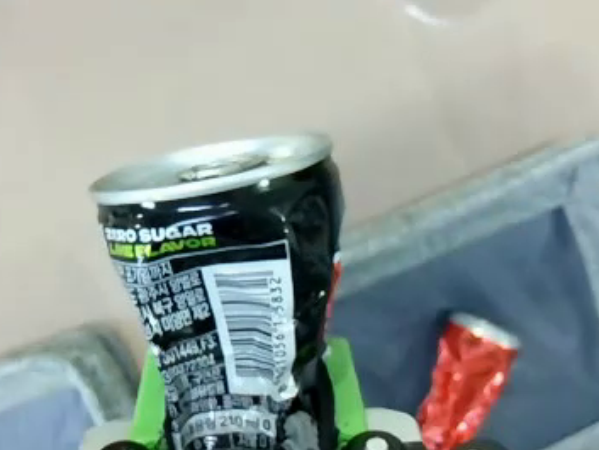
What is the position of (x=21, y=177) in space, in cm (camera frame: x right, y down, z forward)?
(-20.1, -3.5, 41.8)

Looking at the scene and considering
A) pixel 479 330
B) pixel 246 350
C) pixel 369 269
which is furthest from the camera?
pixel 369 269

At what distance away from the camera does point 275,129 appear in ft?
1.353

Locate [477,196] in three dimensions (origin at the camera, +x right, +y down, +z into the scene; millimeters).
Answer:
(97, -15, 328)

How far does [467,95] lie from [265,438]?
34.2 cm

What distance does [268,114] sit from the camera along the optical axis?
412 millimetres

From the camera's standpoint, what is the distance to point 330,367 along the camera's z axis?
0.420 feet

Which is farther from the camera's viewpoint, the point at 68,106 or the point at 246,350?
the point at 68,106

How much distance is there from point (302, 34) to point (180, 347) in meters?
0.338

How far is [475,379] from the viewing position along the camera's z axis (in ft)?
1.196

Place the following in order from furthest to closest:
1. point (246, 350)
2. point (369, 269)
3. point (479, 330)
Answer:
point (369, 269) → point (479, 330) → point (246, 350)

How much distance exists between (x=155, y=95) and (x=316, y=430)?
336mm

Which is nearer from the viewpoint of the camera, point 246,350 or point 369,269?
point 246,350

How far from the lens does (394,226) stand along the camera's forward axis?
1.120 ft

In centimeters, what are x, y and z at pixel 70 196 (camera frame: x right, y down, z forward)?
(-16.1, -2.1, 41.7)

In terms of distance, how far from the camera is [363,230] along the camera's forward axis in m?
0.392

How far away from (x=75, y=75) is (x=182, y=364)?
1.181ft

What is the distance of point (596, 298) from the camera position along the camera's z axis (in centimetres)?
40.4

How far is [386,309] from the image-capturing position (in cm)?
40.6

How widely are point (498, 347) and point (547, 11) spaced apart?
0.236 metres

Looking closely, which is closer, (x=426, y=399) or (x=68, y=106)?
(x=426, y=399)

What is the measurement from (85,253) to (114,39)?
0.505 feet

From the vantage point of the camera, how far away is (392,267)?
40.2cm
